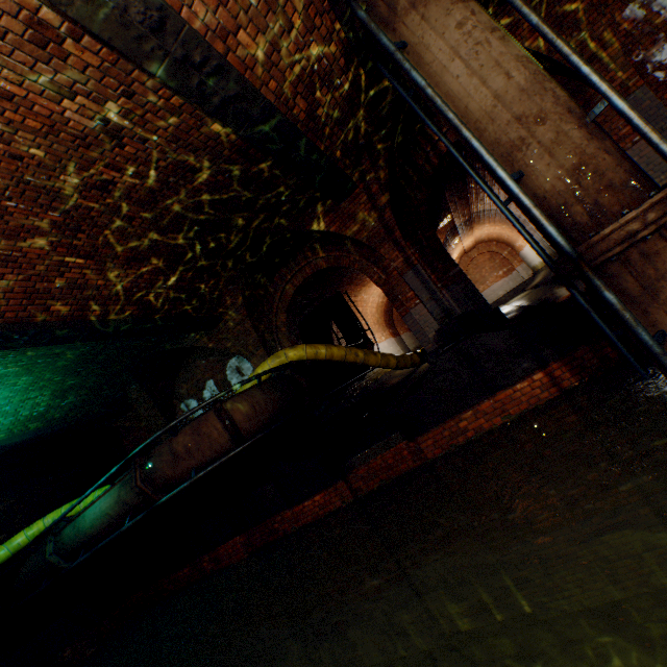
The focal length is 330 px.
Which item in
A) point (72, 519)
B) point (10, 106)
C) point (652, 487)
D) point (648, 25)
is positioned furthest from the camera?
point (72, 519)

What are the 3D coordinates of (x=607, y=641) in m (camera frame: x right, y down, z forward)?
(4.08, 4.59, 4.97)

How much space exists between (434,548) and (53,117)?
8608 mm

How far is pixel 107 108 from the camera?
11.9 ft

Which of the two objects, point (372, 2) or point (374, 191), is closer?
point (372, 2)

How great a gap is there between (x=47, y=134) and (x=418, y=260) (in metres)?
6.82

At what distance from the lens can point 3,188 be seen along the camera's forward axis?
3.87 meters

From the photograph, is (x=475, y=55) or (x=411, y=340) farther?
(x=411, y=340)

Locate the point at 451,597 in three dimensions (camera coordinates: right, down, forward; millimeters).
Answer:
(2271, 5072, 6402)

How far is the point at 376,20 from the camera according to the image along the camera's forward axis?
422 centimetres

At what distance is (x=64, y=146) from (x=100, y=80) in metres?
0.98

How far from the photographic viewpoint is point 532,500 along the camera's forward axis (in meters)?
5.54

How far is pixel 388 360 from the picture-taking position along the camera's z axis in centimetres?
872

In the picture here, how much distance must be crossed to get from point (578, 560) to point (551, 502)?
0.95m

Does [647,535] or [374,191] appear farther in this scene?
[374,191]

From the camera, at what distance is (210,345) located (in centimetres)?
996

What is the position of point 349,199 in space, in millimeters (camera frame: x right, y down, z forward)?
(372, -3081, 7672)

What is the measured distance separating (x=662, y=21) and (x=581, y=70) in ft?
18.2

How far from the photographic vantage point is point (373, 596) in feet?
22.5

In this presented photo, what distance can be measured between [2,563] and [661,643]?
13.3 meters

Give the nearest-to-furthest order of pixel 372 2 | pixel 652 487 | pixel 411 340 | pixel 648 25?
pixel 372 2 < pixel 652 487 < pixel 648 25 < pixel 411 340

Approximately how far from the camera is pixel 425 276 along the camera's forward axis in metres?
7.93

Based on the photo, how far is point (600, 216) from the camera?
131 inches
